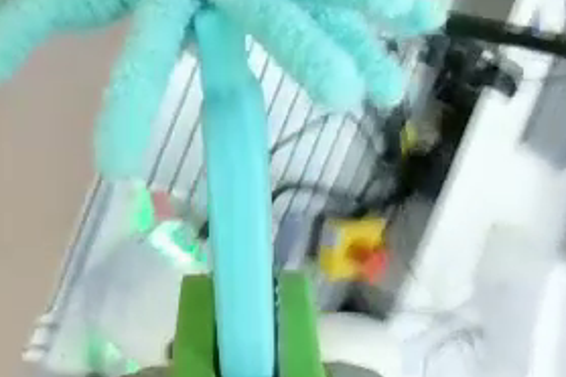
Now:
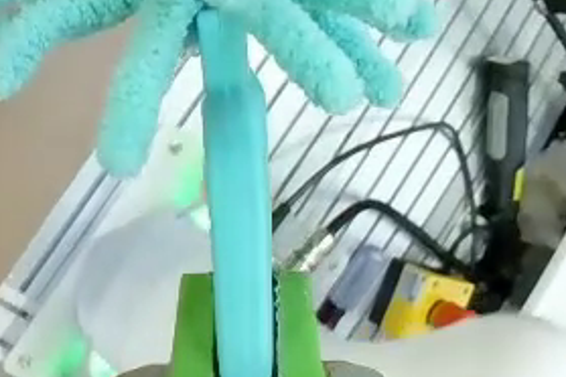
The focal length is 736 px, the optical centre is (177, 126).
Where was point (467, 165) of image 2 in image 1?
[363, 128]
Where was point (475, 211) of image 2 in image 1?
[379, 158]
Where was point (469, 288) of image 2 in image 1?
[379, 225]
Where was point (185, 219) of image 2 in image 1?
[146, 239]
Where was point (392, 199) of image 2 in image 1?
[303, 174]
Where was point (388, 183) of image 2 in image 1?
[297, 163]
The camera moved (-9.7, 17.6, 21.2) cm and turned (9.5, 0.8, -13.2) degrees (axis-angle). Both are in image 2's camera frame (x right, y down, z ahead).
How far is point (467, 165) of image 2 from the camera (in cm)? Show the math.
Match in image 1: (363, 128)
Lens distortion: too large to triangulate
Depth: about 74.4 cm
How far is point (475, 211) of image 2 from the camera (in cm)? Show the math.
Match in image 1: (379, 158)
Lens distortion: too large to triangulate
Depth: about 76.2 cm
